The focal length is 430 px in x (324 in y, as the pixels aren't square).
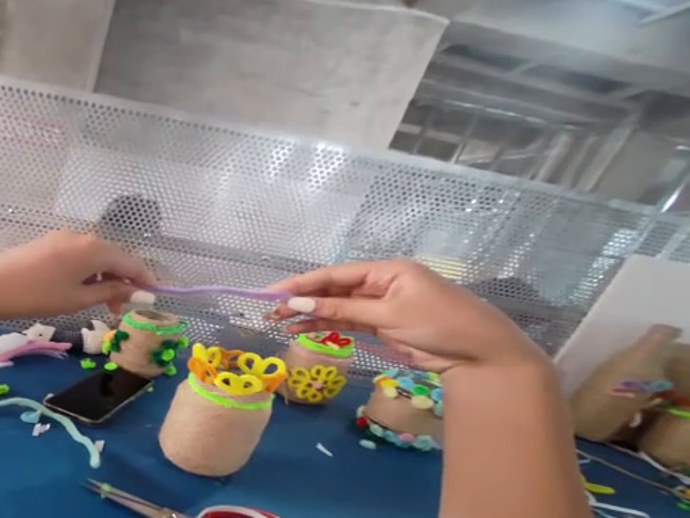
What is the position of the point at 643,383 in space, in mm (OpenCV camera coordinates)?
(437, 280, 983)

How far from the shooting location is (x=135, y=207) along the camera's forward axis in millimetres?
649

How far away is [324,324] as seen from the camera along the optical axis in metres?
0.319

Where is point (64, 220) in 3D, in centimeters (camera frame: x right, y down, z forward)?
(-39.7, -9.7, 59.1)

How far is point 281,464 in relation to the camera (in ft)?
1.498

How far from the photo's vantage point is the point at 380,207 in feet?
2.749

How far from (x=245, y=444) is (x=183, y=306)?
418mm

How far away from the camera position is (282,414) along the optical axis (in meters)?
0.612

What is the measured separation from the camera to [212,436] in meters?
0.353

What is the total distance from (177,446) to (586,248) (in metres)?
0.849

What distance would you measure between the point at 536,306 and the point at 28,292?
38.00 inches

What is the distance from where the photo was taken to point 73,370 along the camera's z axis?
0.492 m

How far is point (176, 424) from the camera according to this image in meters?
0.371

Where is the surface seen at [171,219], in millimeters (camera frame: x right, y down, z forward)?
(-251, -94, 679)

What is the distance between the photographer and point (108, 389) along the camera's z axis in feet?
1.832
